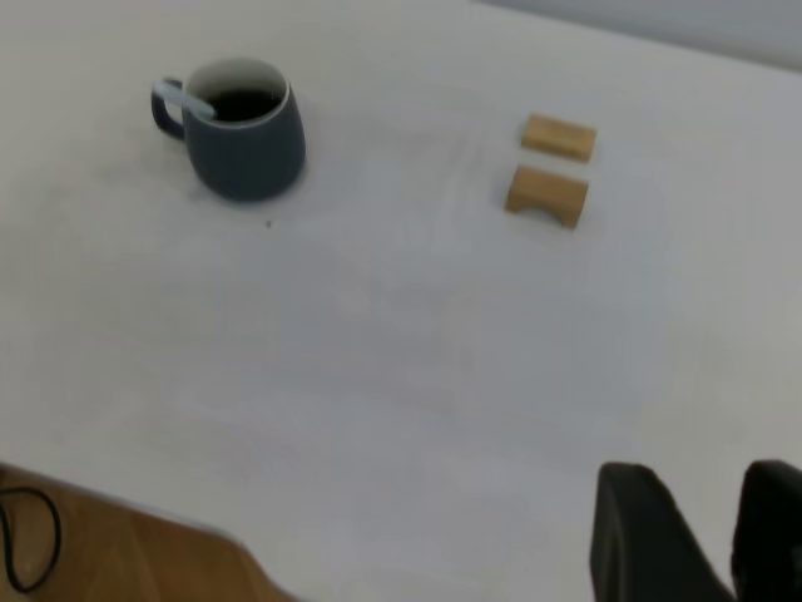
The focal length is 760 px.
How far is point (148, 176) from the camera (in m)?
0.64
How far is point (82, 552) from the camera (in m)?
1.28
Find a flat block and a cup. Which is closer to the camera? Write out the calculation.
Flat block: at (559, 136), depth ≈ 67.0 cm
Cup: at (244, 152), depth ≈ 57.6 cm
Depths: 57.6 < 67.0
Closer to the camera: cup
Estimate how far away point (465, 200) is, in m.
0.64
